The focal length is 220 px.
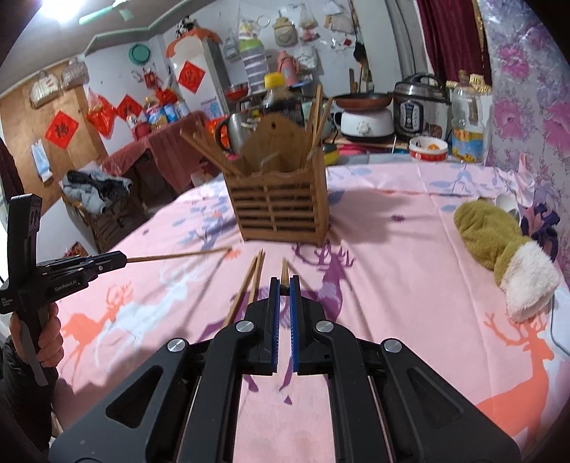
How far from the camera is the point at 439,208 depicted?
326 mm

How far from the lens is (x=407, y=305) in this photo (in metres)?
0.199

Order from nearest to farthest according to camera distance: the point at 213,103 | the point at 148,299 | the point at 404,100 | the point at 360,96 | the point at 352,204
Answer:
the point at 148,299 < the point at 352,204 < the point at 404,100 < the point at 360,96 < the point at 213,103

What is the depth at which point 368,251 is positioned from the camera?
0.936ft

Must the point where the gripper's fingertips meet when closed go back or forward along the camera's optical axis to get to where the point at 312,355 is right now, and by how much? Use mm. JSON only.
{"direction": "back", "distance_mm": 63}

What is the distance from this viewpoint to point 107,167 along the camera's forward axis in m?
1.558

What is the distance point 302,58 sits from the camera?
1.711 meters

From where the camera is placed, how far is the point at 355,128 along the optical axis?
2.456 feet

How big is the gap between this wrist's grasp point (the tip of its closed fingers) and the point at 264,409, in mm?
124

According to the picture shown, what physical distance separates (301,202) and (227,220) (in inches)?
7.55

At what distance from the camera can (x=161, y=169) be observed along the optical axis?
1.529m

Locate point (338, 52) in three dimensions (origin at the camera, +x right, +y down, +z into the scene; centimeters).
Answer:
(53.9, -177.8, 165.0)

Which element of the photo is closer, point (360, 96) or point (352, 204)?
point (352, 204)

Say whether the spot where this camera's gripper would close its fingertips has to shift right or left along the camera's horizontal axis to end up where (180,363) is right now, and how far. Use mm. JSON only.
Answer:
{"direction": "left", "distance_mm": 34}

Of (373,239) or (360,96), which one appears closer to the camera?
(373,239)

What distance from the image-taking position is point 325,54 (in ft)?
5.600

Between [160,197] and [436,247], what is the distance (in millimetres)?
2655

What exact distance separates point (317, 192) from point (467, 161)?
50.4 centimetres

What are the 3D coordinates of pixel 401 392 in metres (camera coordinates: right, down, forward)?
(0.031, 0.045, 0.041)

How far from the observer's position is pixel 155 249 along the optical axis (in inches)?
16.45

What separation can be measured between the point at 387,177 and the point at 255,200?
315 mm

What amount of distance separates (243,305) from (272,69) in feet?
7.773

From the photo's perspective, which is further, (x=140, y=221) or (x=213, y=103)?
(x=213, y=103)

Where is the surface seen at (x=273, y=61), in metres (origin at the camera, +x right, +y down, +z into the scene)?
(-0.132, -1.784, 1.855)

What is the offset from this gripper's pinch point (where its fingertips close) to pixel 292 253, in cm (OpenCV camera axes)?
(0.9, 0.1, 19.6)

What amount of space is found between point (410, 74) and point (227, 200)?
2.073 metres

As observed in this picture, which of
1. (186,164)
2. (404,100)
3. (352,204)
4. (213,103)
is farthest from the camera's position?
(213,103)
